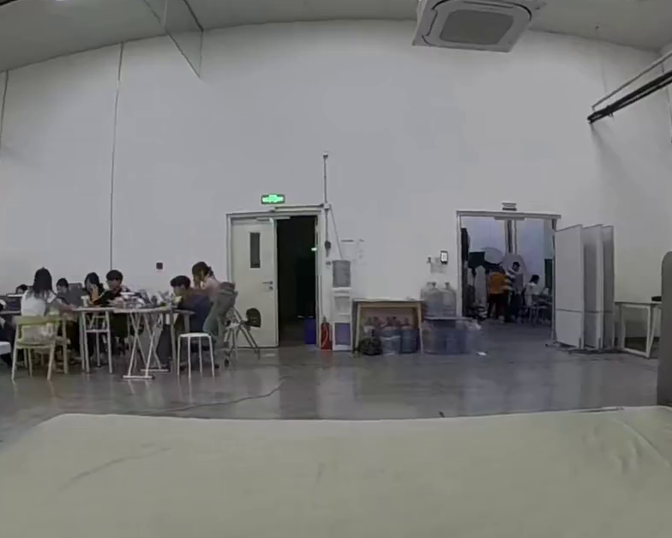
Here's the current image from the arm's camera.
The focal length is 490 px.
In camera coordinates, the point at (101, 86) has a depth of 7.51 m.
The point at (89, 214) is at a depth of 7.39 m.
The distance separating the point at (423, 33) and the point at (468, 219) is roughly 3.97 m.
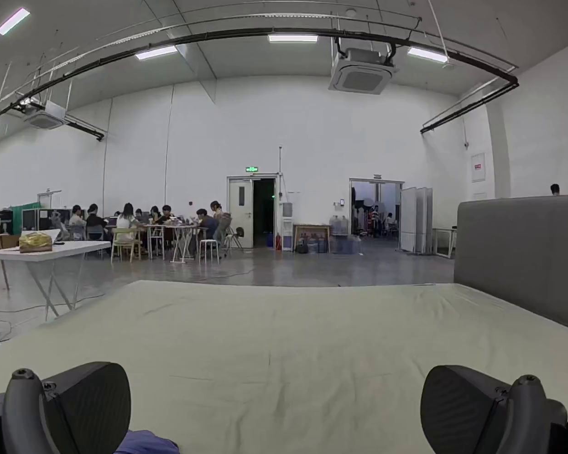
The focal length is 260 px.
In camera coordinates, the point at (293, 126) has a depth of 7.31 m.
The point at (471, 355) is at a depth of 0.54 m.
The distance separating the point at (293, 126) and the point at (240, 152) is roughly 1.74 m.
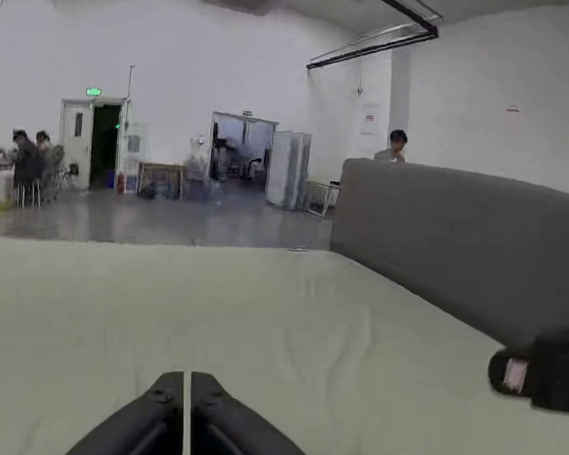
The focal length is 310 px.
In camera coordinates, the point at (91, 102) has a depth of 5.57 m.
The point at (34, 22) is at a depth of 4.37 m.
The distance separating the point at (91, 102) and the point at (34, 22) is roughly 2.62 m.
